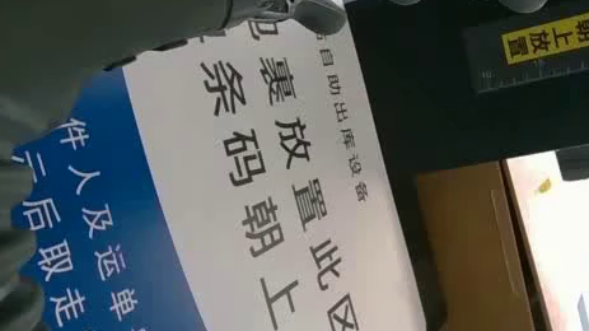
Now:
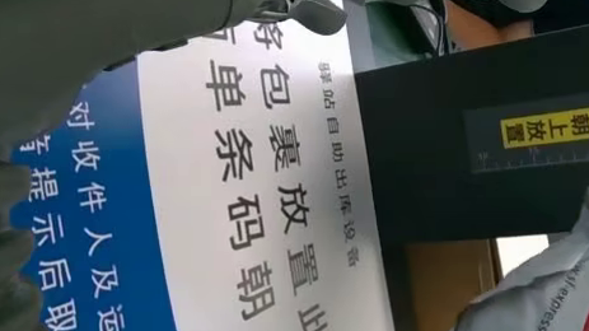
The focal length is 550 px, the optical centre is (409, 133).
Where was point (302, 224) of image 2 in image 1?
[304, 159]
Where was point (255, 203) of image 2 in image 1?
[252, 138]
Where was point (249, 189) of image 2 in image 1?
[245, 123]
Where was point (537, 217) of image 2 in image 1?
[548, 132]
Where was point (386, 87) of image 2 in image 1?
[379, 15]
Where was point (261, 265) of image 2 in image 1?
[265, 201]
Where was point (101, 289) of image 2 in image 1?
[95, 229]
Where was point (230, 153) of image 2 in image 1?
[220, 86]
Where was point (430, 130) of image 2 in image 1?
[429, 54]
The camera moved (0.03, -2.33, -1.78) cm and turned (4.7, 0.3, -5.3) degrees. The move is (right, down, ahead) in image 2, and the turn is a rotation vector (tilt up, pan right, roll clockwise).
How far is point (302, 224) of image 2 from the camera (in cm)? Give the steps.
In image 1: (304, 159)
Lens distortion: small
Corrected for the turn = (304, 159) rotated by (-4.7, -0.3, 5.3) degrees = (296, 194)
Parallax in y = 194 - 224 = -30 px
Pixels from centre = 194 - 133 = 61 px
Depth = (focal length * move down - pixels from centre * move ahead) / parallax = (550 * (-2.33) - 61 * (-1.78)) / (-30) = (-1281.5 - (-108.58)) / (-30) = -1172.92 / (-30) = 39.1 cm
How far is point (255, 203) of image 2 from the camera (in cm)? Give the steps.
In image 1: (252, 138)
Lens distortion: small
Corrected for the turn = (252, 138) rotated by (-4.7, -0.3, 5.3) degrees = (247, 168)
Parallax in y = 168 - 203 = -35 px
Pixels from centre = 168 - 133 = 35 px
Depth = (focal length * move down - pixels from centre * move ahead) / parallax = (550 * (-2.33) - 35 * (-1.78)) / (-35) = (-1281.5 - (-62.3)) / (-35) = -1219.2 / (-35) = 34.8 cm
